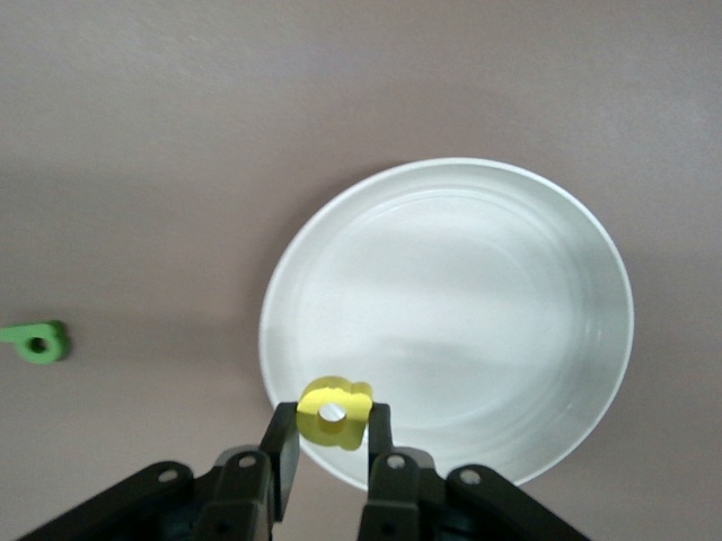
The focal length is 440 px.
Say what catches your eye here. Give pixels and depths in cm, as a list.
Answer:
- beige plate [474, 293]: 24.6 cm

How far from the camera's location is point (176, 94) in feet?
0.72

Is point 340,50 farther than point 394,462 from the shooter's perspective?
Yes

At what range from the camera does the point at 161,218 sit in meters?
0.23

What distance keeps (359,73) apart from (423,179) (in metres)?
0.06

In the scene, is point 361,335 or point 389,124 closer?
point 389,124

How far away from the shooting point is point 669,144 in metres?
0.23

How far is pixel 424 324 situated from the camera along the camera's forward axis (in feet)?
0.82

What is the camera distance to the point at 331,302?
0.798ft

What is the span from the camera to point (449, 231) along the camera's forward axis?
9.27 inches

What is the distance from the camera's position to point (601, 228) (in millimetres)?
214

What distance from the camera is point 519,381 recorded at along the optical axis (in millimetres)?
261

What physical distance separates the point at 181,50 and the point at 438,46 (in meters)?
0.13

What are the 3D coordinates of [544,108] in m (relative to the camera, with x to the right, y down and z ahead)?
(0.094, -0.085, 0.225)

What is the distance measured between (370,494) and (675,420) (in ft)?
0.87

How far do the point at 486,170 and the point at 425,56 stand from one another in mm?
65

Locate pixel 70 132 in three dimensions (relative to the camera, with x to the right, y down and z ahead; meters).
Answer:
(-0.151, -0.072, 0.223)
